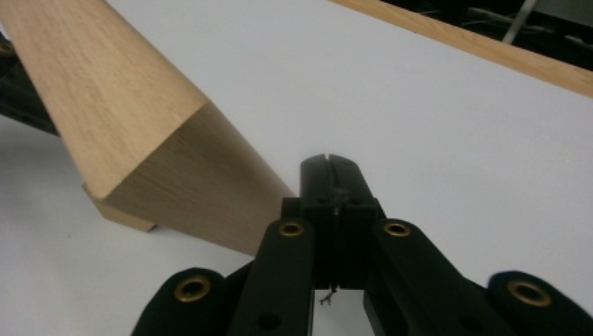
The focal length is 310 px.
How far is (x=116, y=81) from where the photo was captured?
0.237 ft

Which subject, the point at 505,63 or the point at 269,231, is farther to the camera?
the point at 505,63

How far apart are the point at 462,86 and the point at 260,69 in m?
0.185

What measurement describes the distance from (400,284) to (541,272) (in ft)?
0.525

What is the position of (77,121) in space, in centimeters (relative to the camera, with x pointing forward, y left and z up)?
(7.0, 5.1, 1.1)

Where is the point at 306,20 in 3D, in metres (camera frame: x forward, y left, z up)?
(0.349, -0.013, 0.169)

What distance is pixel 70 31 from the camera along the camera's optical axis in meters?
0.087

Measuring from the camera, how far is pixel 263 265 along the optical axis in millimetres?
60

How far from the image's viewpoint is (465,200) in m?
0.194

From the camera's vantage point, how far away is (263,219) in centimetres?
9.0

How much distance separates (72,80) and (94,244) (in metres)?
0.125

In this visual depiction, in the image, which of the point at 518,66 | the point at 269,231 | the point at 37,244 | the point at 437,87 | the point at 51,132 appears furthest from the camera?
the point at 518,66

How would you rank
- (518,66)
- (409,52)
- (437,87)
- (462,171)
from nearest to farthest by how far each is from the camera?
(462,171) → (437,87) → (409,52) → (518,66)

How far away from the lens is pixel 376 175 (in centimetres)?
20.5

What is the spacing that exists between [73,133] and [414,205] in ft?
0.582

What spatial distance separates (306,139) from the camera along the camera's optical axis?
0.226 m

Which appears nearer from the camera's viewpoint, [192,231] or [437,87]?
[192,231]

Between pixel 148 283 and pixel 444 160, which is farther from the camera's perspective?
pixel 444 160

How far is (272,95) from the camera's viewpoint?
10.16 inches

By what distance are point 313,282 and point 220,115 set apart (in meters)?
0.043

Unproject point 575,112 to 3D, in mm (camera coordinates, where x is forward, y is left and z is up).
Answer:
(253, -234, 46)

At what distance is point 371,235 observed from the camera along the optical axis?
0.073 m

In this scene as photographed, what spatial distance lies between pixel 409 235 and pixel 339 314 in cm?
9.7
